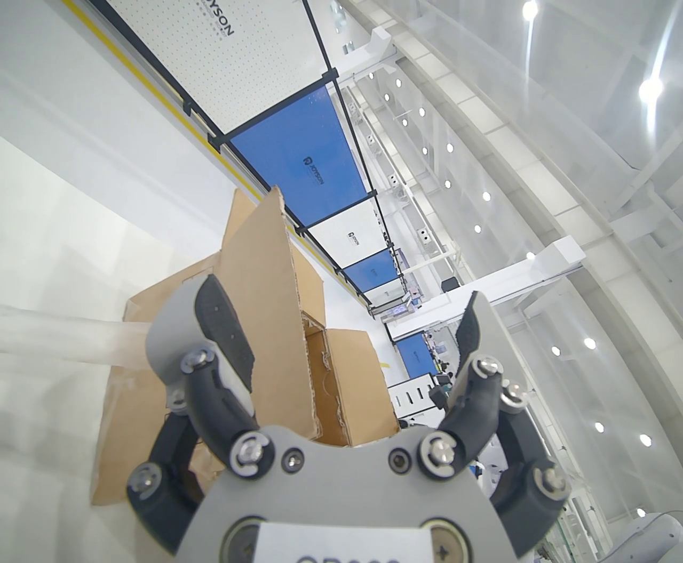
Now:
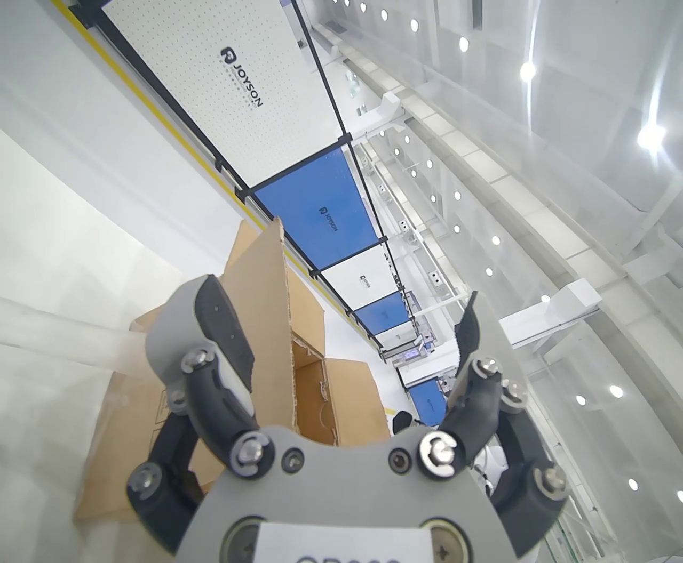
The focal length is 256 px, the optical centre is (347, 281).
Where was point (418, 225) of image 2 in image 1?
[408, 180]
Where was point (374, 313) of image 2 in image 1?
[363, 270]
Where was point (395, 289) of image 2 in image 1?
[384, 246]
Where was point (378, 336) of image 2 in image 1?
[366, 293]
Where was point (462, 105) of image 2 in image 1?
[458, 44]
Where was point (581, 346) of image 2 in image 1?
[561, 301]
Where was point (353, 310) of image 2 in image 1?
[342, 268]
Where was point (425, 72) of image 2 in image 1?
[418, 5]
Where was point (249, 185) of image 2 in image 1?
[224, 131]
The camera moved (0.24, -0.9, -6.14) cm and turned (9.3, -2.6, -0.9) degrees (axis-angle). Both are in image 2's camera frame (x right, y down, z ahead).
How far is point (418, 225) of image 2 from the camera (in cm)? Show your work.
Same point in image 1: (408, 180)
Lens distortion: small
Without the rotation = (408, 180) rotated by (-9.3, 2.6, 0.9) degrees = (418, 226)
Disparity in y = 226 - 225 = 1 px, too small to triangulate
Depth by eye ~ 928.7 cm
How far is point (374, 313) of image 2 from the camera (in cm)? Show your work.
Same point in image 1: (363, 270)
Lens distortion: small
Without the rotation = (363, 270) rotated by (-9.3, 2.6, 0.9) degrees = (375, 312)
Disparity in x = 375 - 374 = 1 px, too small to triangulate
Depth by eye ~ 468.7 cm
